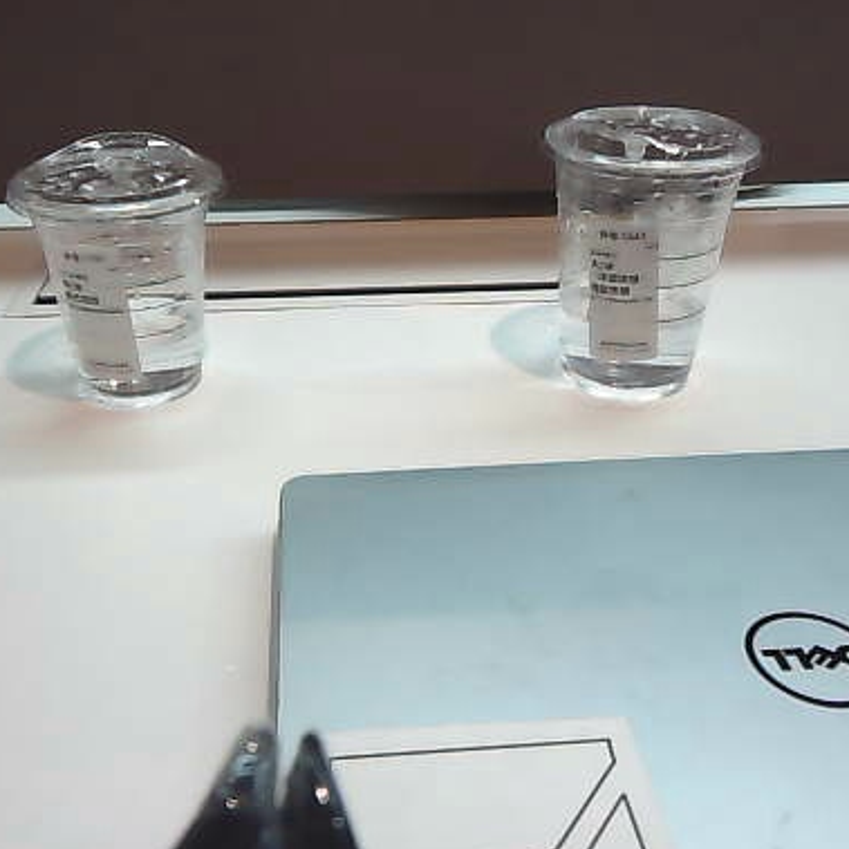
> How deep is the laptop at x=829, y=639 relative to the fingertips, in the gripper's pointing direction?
17.5 cm
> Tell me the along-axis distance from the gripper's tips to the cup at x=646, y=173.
36.1 cm
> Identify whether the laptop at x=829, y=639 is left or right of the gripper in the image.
right
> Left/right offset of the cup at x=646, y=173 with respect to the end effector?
right: 11.9 cm
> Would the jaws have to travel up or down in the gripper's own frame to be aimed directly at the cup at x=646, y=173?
down
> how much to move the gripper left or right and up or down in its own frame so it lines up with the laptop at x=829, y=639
right: 14.7 cm, down: 15.2 cm
